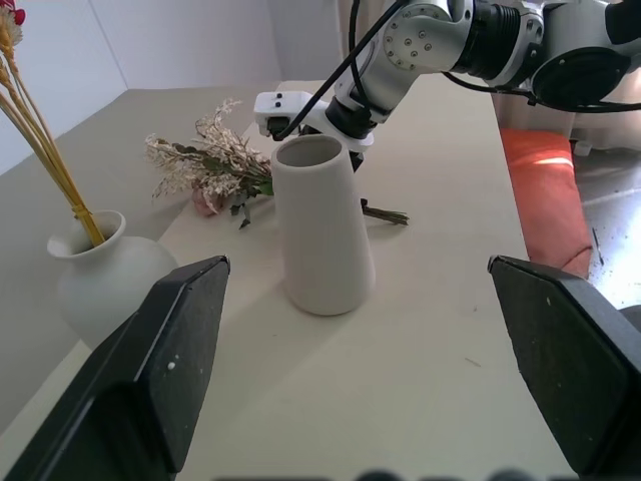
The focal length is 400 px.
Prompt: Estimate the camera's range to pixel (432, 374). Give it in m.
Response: about 0.285 m

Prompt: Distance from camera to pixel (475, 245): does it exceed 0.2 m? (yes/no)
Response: yes

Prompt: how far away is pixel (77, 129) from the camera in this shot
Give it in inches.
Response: about 30.1 in

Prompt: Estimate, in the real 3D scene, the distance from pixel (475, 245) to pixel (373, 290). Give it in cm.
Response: about 11.3 cm

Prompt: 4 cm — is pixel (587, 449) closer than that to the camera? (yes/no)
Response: no

